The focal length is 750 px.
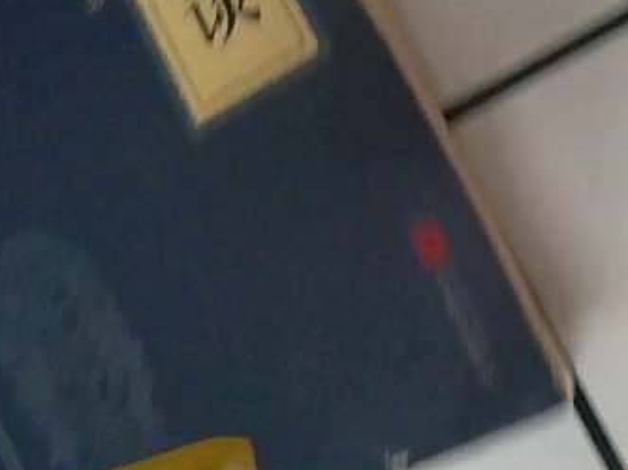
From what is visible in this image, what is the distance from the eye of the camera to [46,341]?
0.557 ft

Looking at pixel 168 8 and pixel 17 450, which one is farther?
pixel 17 450

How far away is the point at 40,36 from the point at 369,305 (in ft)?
0.288

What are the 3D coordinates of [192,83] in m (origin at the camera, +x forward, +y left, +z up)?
(0.147, 0.023, 0.029)

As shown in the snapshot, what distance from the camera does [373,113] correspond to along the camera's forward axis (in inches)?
5.23

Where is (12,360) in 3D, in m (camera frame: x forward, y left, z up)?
(0.174, 0.065, -0.027)

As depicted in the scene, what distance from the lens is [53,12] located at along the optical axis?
0.517 ft

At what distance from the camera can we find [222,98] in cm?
14.5

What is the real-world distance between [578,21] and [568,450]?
0.084m

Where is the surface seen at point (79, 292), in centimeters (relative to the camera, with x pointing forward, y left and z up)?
(16.5, 4.8, -1.2)

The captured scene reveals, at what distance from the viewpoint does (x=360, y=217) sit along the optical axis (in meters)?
0.138

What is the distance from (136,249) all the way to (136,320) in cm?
1.5

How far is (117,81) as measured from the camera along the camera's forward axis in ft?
0.505

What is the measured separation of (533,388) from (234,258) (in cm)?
6.2

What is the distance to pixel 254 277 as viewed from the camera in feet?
0.487

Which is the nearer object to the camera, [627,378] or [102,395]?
[627,378]

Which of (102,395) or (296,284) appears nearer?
(296,284)

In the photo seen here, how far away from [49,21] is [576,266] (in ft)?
0.384

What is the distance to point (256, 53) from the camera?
0.140 meters

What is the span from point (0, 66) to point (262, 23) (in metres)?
0.062

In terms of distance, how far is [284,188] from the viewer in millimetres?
143
